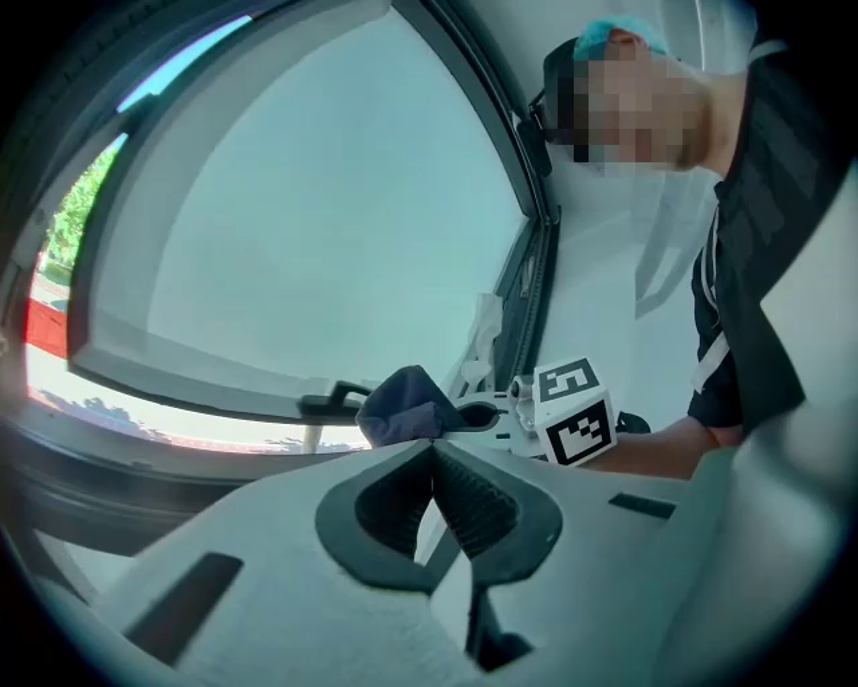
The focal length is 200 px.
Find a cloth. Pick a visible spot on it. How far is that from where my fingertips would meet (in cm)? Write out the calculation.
Where the fingertips would meet: at (442, 434), depth ~ 11.0 cm
Cloth: at (404, 403), depth ~ 19.1 cm
Ahead = object depth - fingertip depth = 19.1 - 11.0 = 8.1 cm
Right of the fingertips ~ -3.2 cm
Down from the fingertips ~ 0.7 cm
Total distance = sqrt(ahead**2 + right**2 + down**2) = sqrt(8.1**2 + (-3.2)**2 + 0.7**2) = 8.7 cm
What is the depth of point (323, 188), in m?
0.23
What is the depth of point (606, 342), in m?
0.46
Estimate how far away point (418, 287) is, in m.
0.42
